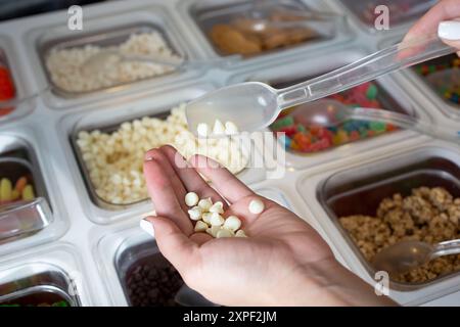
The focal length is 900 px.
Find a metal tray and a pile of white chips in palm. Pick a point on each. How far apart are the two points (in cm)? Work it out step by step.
Metal tray: at (101, 42), depth ≈ 89.4 cm
Pile of white chips in palm: at (212, 218), depth ≈ 63.8 cm
Offset across the image ≈ 19.6 cm
Depth offset = 89.4 - 63.8 = 25.6 cm
Distance = √(offset across the image² + depth offset²) = √(19.6² + 25.6²) = 32.2 cm
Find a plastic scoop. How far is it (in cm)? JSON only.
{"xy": [272, 100], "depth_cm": 70.3}
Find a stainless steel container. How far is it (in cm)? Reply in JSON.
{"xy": [115, 123], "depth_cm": 80.3}
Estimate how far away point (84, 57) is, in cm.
86.8
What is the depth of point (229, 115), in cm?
72.1
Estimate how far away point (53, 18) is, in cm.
87.8
